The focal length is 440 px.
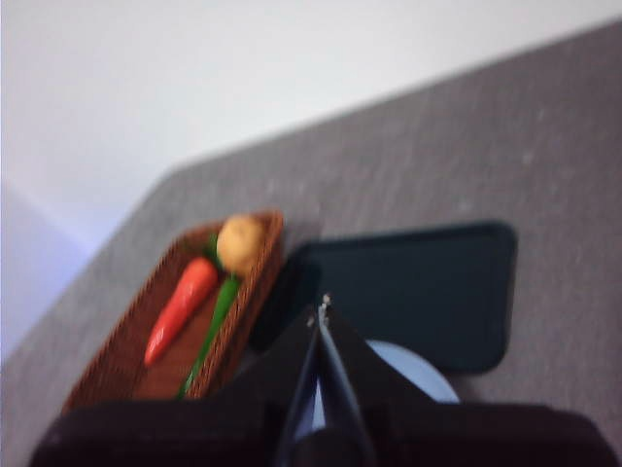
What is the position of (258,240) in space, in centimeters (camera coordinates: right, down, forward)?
(-7.0, 1.0, 50.6)

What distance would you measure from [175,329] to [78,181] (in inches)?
33.25

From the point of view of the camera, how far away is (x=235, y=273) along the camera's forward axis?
1.808 ft

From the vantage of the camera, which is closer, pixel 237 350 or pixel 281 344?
pixel 281 344

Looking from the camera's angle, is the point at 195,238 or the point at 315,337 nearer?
the point at 315,337

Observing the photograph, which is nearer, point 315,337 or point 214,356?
point 315,337

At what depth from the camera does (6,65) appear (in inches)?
37.68

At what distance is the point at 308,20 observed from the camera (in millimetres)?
712

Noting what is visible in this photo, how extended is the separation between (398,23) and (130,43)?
51.2 cm

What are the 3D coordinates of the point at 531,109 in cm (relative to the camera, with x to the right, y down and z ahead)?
(25.7, -14.8, 53.3)

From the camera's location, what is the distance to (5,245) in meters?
1.152

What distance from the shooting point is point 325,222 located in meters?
0.582

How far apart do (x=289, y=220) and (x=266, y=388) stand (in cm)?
55.3

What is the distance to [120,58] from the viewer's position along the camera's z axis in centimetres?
87.3

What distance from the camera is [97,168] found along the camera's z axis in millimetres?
1124

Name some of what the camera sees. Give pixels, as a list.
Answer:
- plate (413, 374)

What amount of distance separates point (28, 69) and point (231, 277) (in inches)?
30.25

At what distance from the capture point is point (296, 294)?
0.499 meters
